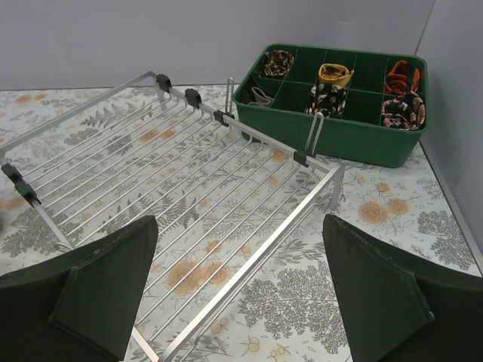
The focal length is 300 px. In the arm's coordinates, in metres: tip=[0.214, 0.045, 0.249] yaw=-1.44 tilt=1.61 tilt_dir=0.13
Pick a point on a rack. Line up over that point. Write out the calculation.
Rack: at (175, 161)
Spot straight below the gripper: (257, 345)
Offset right in the picture ≈ -0.137 m
Offset up in the picture ≈ 0.298 m
Picture right, in the arm's axes = (cos(yaw), sin(yaw)) = (cos(-1.44), sin(-1.44)) = (0.130, -0.991)
Picture up, in the arm's axes = (-sin(yaw), cos(yaw)) = (0.991, 0.130)
Move = offset right · picture right + offset up · picture up = -0.137 · (0.130, -0.991) + 0.298 · (0.991, 0.130) = (0.278, 0.175) m
Goal = tip + move = (0.214, 0.045) + (0.278, 0.175) = (0.492, 0.220) m
Length of the move = √(0.278² + 0.175²) = 0.328 m
Lined up before the move (within 0.02 m)? 0.328 ≥ 0.02, so no
